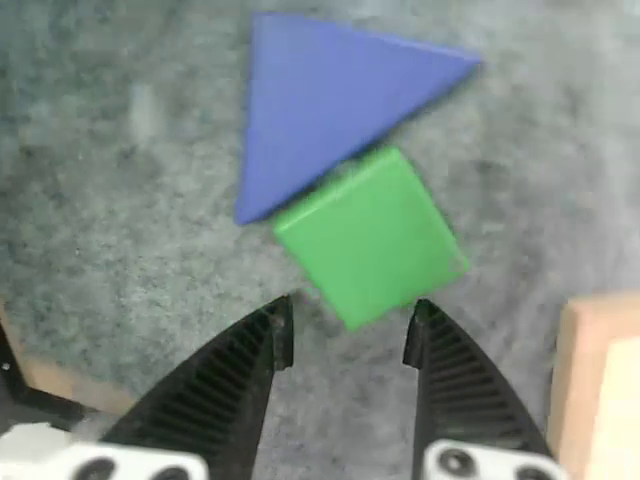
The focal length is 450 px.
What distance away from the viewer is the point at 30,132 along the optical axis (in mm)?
103

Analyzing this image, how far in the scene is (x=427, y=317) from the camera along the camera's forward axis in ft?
0.370

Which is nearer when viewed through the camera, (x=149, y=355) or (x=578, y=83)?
(x=578, y=83)

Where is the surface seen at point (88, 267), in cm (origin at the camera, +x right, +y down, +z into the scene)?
(-5.8, 0.8, 11.7)

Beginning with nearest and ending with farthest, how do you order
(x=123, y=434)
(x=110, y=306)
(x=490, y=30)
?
(x=123, y=434), (x=490, y=30), (x=110, y=306)

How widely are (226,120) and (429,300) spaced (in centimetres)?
7.2

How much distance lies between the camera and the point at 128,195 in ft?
0.360

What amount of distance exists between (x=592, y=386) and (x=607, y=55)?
0.293 feet

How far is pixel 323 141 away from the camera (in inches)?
3.99

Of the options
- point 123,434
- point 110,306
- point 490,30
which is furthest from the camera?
point 110,306

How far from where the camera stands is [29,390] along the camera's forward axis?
0.130m

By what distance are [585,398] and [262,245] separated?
103mm

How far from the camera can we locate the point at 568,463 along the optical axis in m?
0.142

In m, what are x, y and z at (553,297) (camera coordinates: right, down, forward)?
(0.066, 0.018, 0.127)

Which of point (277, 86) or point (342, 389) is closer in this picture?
point (277, 86)

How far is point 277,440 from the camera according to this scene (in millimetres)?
143

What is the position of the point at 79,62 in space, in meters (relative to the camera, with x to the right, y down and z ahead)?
(-0.050, -0.037, 0.098)

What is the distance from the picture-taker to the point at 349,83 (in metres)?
0.097

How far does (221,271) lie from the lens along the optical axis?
0.119 m

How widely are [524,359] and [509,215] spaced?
4.7 cm

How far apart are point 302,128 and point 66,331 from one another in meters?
0.085

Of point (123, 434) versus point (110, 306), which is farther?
point (110, 306)

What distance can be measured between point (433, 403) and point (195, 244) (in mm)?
67
